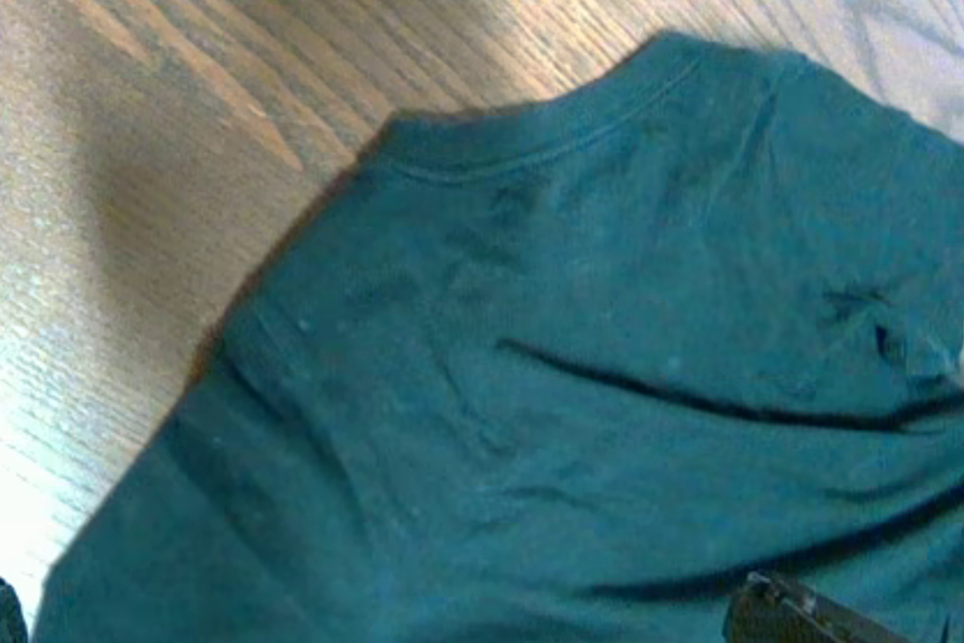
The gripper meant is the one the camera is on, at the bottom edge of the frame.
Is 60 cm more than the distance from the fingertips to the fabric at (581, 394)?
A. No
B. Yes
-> B
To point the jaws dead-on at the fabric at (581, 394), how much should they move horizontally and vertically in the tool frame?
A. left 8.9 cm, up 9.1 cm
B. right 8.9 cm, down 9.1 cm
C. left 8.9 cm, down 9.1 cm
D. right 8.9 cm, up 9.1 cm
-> B
